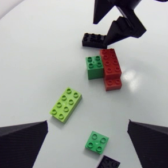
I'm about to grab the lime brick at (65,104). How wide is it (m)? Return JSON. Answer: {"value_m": 0.034}
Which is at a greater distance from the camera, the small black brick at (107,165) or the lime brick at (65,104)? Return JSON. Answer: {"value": "lime brick"}
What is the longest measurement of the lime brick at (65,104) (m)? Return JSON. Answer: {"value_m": 0.062}
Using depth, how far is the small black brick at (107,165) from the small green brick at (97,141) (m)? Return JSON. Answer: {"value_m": 0.047}
